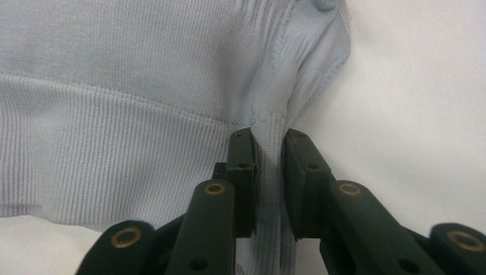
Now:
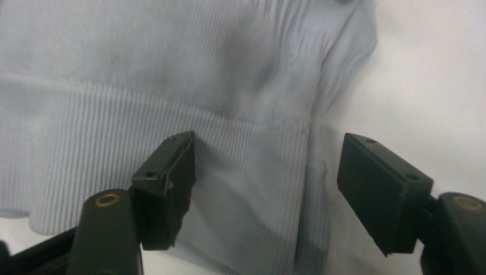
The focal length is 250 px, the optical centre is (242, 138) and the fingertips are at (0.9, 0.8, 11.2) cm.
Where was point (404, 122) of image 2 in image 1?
[375, 128]
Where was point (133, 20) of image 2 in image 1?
[133, 27]
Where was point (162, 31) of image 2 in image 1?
[160, 39]
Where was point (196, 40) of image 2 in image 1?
[192, 47]
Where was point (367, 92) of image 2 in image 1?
[343, 98]
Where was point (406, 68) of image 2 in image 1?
[378, 78]
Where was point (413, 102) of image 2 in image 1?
[383, 110]
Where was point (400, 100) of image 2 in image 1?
[372, 108]
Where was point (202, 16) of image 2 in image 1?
[197, 24]
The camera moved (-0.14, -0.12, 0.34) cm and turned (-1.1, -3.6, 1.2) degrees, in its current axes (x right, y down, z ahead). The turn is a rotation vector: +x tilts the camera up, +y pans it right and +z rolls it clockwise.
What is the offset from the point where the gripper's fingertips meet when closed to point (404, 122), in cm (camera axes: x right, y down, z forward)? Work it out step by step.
In image 1: (375, 128)
Lens distortion: small
With the camera's turn undone = (375, 128) rotated by (1.1, 3.6, -1.2) degrees = (396, 120)
Disparity in x = 396 − 404 = -8 px, too small to triangulate
Depth ≈ 12.2 cm
Right of the camera = (x − centre x) × depth ÷ focal length = (404 − 242) × 12.2 ÷ 250 = 7.9 cm
Down from the camera = (y − centre y) × depth ÷ focal length = (122 − 138) × 12.2 ÷ 250 = -0.8 cm
From the fingertips = (right, down, depth) − fingertips = (7.9, -0.8, 12.2) − (0.9, 0.8, 11.2) = (7.0, -1.6, 1.0) cm
Would the fingertips close on that exact spot? no
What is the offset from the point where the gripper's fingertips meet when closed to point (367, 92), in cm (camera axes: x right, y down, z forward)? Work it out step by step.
In image 1: (343, 98)
Lens distortion: small
With the camera's turn undone = (343, 98) rotated by (1.1, 3.6, -1.2) degrees = (361, 90)
Disparity in x = 361 − 367 = -6 px, too small to triangulate
Depth ≈ 12.8 cm
Right of the camera = (x − centre x) × depth ÷ focal length = (367 − 242) × 12.8 ÷ 250 = 6.4 cm
Down from the camera = (y − centre y) × depth ÷ focal length = (92 − 138) × 12.8 ÷ 250 = -2.4 cm
From the fingertips = (right, down, depth) − fingertips = (6.4, -2.4, 12.8) − (0.9, 0.8, 11.2) = (5.5, -3.2, 1.6) cm
Would the fingertips close on that exact spot? no
